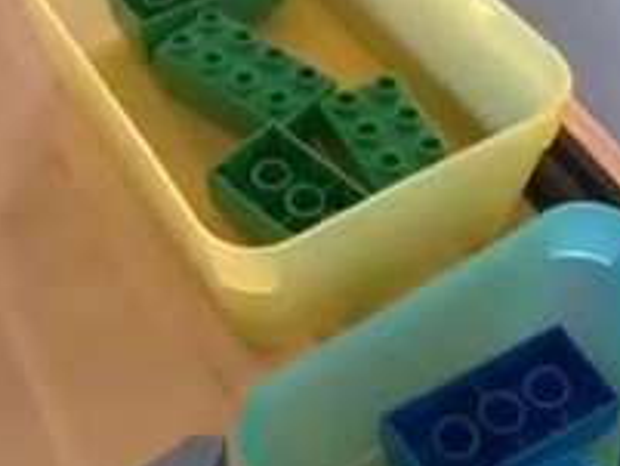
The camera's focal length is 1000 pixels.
Using depth, how far is the surface at [38, 291] from the surface at [288, 115] in centimetres? Number only. 10.8
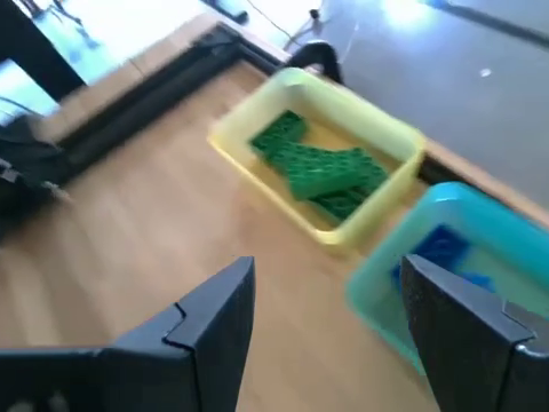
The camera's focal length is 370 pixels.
Using depth, how far is the surface at [132, 73] from the surface at [358, 308] in centimetres? Number only. 53.2
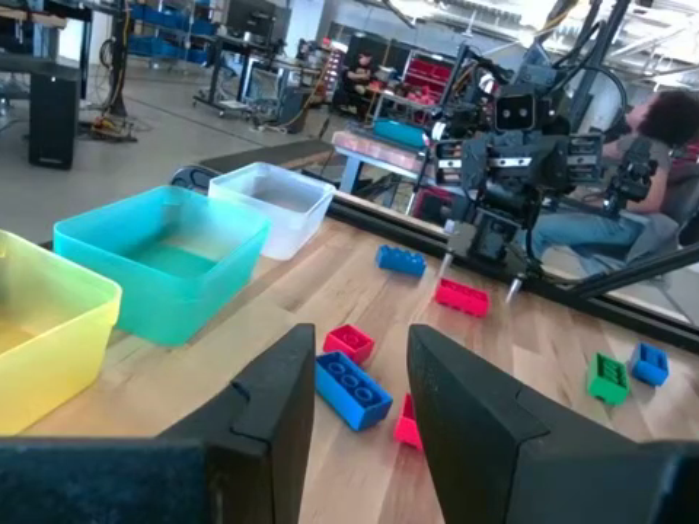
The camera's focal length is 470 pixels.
Using depth, how far is the surface at [431, 275] from the surface at [573, 149] in centimetres? Number only. 23.7
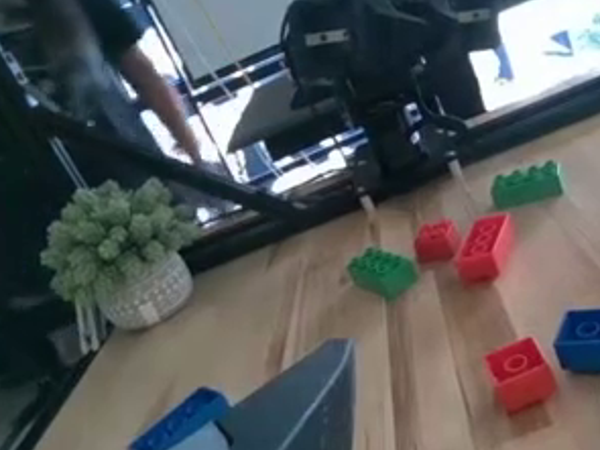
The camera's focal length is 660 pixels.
Using depth, how far is the surface at [220, 251] from the surface at [110, 298] in centimetres? Number only. 16.1
